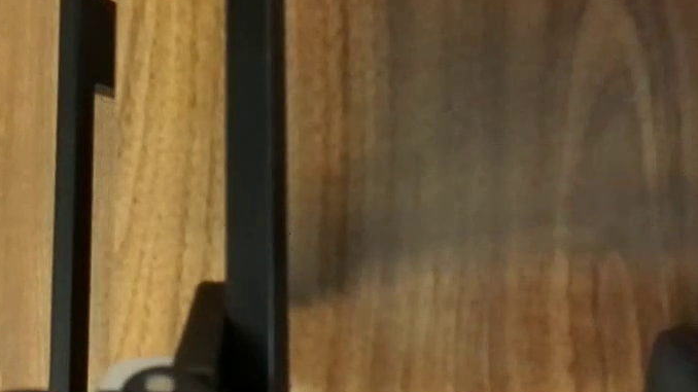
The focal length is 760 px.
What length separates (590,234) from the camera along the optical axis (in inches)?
6.92

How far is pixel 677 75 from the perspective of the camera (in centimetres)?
17.6

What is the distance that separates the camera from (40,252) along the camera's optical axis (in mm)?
305

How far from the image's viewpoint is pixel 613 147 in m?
0.18

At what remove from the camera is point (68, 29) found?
28.4 cm

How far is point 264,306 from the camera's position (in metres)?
0.13

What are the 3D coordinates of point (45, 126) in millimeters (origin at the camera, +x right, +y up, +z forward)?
(-129, 30, 314)

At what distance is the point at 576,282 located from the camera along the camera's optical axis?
175mm

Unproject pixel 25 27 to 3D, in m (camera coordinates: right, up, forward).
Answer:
(-0.143, 0.075, 0.327)

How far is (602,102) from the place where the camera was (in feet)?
0.59

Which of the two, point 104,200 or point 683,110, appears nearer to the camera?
point 683,110

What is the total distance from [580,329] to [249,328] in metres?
0.08

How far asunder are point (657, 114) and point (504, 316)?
0.06 meters

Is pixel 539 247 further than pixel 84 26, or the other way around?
pixel 84 26

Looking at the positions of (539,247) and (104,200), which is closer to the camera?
(539,247)

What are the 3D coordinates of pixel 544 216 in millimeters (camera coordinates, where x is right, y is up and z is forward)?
(45, -5, 179)

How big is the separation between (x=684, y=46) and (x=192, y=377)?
0.13m

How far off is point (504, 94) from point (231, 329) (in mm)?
94

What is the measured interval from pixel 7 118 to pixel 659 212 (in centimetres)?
26.8

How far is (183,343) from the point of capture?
0.13 metres
